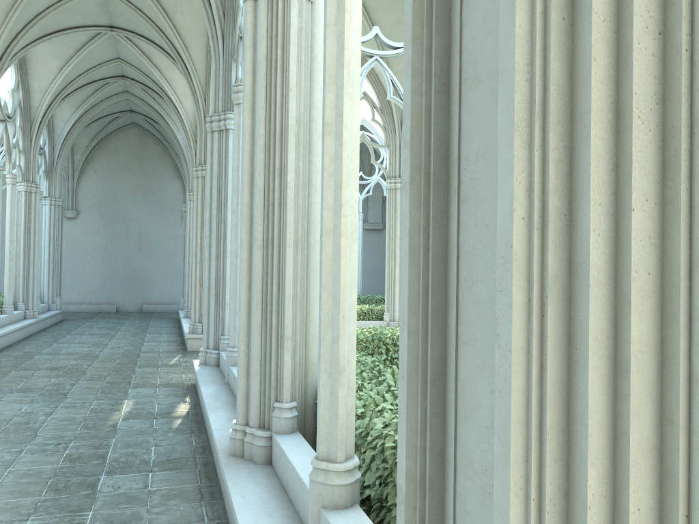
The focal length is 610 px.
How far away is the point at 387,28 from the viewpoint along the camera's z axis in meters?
13.5

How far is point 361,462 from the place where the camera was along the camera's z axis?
11.9ft

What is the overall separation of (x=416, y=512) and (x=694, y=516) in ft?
1.98

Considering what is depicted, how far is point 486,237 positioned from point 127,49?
17336 millimetres

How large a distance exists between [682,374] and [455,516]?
60 centimetres

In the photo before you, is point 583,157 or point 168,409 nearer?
point 583,157

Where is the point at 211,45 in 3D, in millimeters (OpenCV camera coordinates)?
(-2064, -3252, 9084)

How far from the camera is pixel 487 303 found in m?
1.13

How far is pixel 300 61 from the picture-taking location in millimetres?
4500

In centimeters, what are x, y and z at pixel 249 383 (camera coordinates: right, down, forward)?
(-76, 92, 457)

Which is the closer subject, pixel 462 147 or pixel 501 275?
pixel 501 275

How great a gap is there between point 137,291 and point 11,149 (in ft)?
35.3

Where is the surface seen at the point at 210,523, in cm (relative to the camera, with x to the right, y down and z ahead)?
(-96, 181, 417)

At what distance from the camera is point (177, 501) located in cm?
456

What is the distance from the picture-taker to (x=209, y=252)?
29.5 feet

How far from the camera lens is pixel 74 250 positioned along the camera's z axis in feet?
79.9

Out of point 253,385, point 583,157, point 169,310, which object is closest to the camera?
point 583,157

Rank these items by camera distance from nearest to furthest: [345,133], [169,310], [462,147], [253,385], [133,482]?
[462,147], [345,133], [253,385], [133,482], [169,310]

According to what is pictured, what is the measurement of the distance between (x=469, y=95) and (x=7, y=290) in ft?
53.4

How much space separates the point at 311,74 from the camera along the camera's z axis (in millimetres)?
4656

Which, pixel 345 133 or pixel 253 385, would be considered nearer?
pixel 345 133

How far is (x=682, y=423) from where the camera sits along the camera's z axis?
81cm

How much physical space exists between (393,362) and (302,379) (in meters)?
4.30
